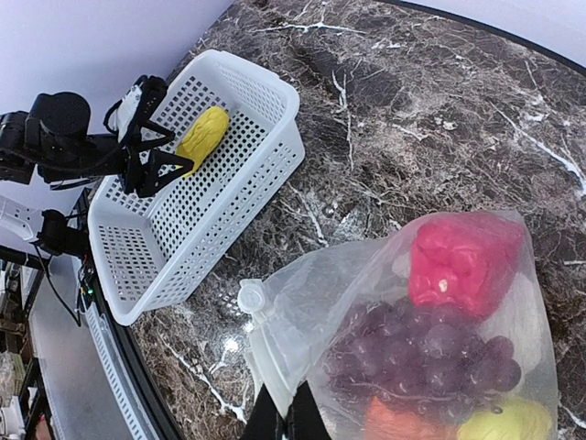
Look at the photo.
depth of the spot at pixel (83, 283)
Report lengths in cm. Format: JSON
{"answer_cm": 59.5}
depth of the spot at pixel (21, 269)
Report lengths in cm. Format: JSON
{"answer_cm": 95.2}
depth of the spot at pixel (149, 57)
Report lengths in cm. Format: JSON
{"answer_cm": 66.4}
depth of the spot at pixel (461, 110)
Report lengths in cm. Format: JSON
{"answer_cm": 30.5}
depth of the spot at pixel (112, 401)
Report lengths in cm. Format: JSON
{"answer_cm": 45.6}
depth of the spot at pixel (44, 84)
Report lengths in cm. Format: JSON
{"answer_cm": 53.6}
